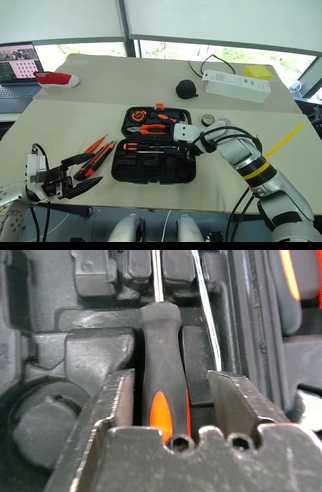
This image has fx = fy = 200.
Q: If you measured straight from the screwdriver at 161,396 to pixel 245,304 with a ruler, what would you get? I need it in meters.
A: 0.07 m.
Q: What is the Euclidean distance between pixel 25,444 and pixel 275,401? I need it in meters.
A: 0.13 m.
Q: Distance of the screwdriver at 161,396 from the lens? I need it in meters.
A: 0.10 m.
